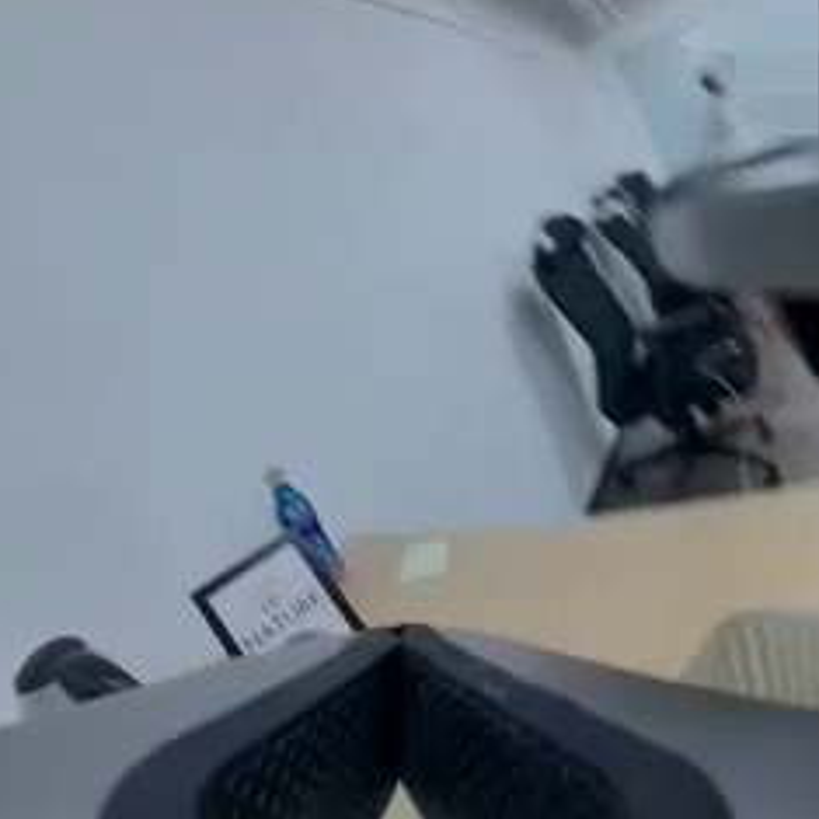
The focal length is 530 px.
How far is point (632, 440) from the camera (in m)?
2.222
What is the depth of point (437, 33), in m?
2.156
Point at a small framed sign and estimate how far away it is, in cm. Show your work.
Position in the image: (270, 601)
Edges: (225, 644), (326, 576)
Size in pixels = sqrt((326 - 225)^2 + (644 - 576)^2) = 122 px
Real size: about 15.0 cm
Distance = focal length * real size / size in pixels = 530 * 15.0 / 122 = 65.2 cm
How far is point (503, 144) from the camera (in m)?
2.339
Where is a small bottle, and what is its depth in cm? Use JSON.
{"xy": [291, 510], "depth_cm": 83.4}
